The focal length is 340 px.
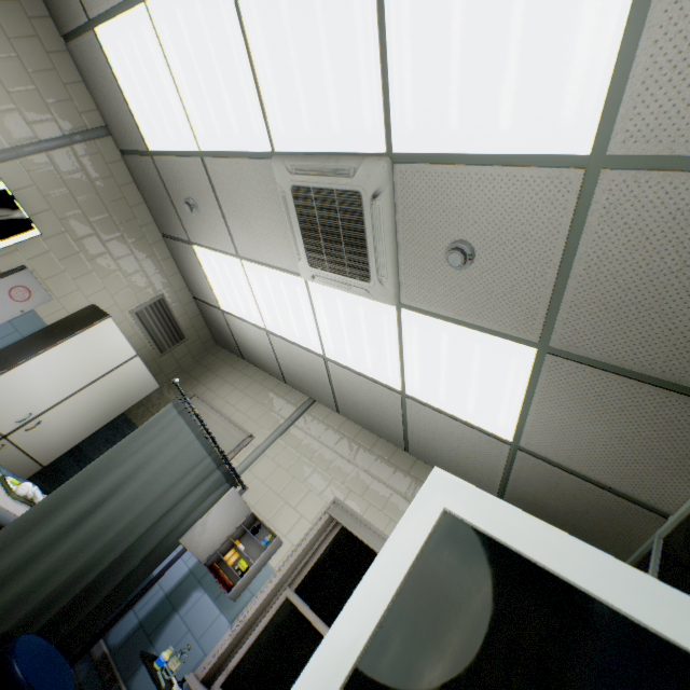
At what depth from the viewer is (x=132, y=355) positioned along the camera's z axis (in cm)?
435

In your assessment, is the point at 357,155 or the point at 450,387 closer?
the point at 357,155

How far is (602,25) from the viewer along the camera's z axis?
1.18 meters

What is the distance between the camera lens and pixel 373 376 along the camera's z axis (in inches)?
133

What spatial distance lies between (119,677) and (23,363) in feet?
9.78

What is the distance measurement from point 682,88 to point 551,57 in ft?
1.46

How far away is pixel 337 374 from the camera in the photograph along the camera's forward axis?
382 centimetres

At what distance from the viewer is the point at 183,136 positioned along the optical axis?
308 centimetres

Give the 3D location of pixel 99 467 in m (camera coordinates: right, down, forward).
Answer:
(-1.59, 0.79, 2.24)

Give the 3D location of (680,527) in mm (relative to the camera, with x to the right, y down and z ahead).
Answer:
(1973, 1074, 2027)

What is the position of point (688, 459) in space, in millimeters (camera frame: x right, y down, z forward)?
(1855, 620, 1863)

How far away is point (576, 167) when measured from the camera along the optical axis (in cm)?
146

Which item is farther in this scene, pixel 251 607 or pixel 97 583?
pixel 251 607

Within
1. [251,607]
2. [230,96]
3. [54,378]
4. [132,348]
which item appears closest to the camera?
[230,96]

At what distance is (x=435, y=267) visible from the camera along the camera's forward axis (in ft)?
7.18

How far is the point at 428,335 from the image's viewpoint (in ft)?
8.44

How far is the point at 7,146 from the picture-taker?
3381 mm

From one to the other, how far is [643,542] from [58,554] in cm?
392

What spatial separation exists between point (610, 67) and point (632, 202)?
49cm

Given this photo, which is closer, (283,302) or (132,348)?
(283,302)

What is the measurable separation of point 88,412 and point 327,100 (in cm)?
432

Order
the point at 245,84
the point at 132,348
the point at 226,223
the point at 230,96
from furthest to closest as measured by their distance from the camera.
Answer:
the point at 132,348, the point at 226,223, the point at 230,96, the point at 245,84

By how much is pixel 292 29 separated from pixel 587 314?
2184 millimetres
